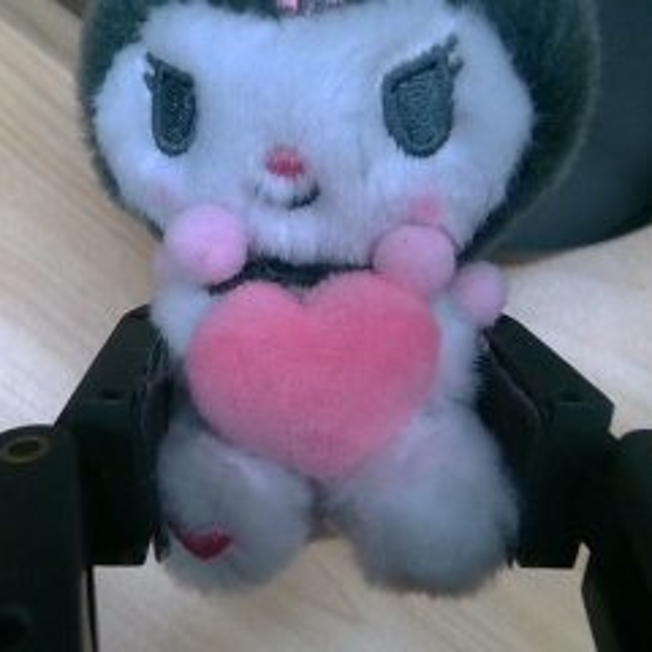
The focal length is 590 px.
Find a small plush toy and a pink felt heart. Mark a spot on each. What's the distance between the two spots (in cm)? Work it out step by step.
Small plush toy: pixel (332, 137), depth ≈ 5.7 cm
Pink felt heart: pixel (311, 368), depth ≈ 5.9 cm
Gap in the image plane ≈ 2.2 cm
Depth gap = 5.9 - 5.7 = 0.2 cm
Distance = √(gap in the image plane² + depth gap²) = √(2.2² + 0.2²) = 2.2 cm
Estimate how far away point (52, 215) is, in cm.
18.3
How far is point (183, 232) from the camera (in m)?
0.061
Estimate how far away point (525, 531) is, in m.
0.072
